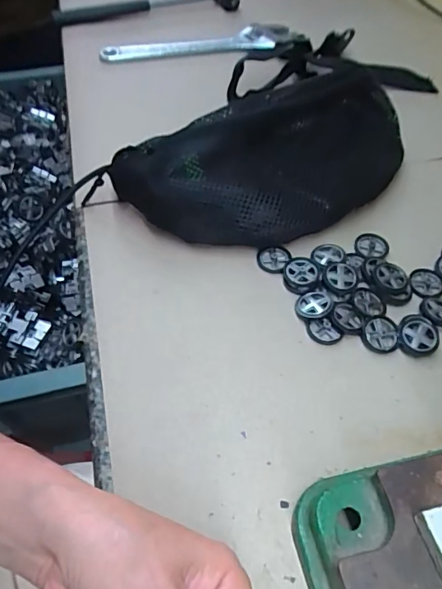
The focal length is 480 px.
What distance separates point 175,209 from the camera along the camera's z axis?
38.0 centimetres

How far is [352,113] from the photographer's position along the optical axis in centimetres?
43.9

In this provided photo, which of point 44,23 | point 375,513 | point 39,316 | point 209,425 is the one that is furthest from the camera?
point 44,23

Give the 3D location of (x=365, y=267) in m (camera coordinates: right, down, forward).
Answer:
(0.114, -0.021, 0.380)

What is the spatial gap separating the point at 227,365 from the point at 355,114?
268 mm

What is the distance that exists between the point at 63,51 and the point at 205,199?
0.401 metres

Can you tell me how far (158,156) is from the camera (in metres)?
0.367

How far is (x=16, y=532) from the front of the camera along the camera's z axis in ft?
0.728

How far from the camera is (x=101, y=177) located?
402 millimetres

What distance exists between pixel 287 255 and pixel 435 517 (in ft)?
0.708

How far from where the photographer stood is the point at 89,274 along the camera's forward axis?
1.233ft

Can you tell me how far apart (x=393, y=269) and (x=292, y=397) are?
0.132 metres

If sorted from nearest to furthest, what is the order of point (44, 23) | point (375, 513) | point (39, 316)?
point (375, 513), point (39, 316), point (44, 23)

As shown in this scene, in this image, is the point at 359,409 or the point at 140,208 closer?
the point at 359,409

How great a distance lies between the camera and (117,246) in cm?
40.2

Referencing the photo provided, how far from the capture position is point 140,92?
2.022ft

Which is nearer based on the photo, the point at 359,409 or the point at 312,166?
the point at 359,409

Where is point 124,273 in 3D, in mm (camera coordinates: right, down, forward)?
(-77, -17, 385)

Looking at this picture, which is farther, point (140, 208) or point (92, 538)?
point (140, 208)

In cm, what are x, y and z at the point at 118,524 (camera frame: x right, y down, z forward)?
(-4.4, 9.9, 21.0)

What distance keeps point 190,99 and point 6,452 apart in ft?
1.642

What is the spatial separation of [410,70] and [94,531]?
1.843 feet

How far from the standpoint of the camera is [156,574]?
198 millimetres
